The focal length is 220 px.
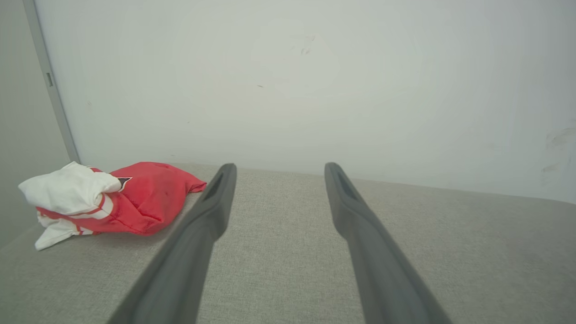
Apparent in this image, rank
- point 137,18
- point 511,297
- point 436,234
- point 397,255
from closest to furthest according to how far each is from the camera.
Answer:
point 397,255
point 511,297
point 436,234
point 137,18

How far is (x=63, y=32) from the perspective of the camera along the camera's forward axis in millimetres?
553

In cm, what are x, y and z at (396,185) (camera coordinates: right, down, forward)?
(23.5, 5.1, 48.6)

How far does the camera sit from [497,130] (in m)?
0.584

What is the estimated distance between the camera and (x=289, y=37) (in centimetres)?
52.9

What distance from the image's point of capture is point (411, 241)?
32.2 cm

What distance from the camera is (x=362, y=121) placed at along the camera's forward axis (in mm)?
601

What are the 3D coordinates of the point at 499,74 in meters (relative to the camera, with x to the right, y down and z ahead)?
(0.525, -0.218, 0.526)

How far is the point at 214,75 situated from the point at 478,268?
2.123 feet

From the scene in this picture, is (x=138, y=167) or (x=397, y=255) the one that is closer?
(x=397, y=255)

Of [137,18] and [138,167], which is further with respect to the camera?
[137,18]

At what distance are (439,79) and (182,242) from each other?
0.668 m

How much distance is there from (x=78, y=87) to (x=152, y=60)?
0.263 meters

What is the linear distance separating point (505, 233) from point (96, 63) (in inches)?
39.10

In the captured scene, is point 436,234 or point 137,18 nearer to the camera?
point 436,234

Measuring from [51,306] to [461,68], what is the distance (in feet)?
2.716

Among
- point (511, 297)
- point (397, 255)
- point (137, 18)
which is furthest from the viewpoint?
point (137, 18)

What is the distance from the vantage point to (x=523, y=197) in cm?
48.4

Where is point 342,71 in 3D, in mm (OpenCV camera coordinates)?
(136, -226, 552)

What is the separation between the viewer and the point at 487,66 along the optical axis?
52.1cm

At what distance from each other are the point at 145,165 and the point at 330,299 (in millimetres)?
361

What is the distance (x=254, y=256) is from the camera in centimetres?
28.2

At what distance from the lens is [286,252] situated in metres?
0.290
